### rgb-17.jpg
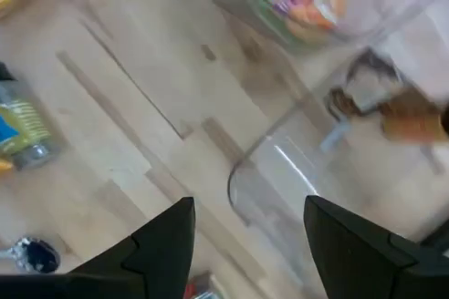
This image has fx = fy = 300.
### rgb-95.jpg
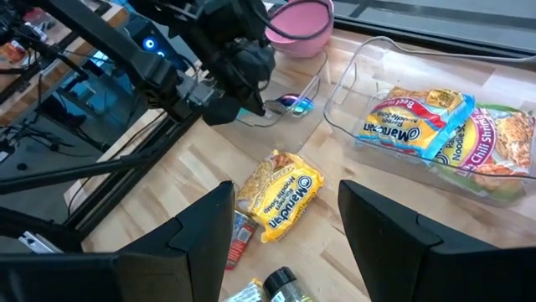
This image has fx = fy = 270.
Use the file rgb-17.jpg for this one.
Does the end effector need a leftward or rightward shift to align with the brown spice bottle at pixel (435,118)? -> right
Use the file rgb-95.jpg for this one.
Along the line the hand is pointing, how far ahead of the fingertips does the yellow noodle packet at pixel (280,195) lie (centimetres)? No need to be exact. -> ~26 centimetres
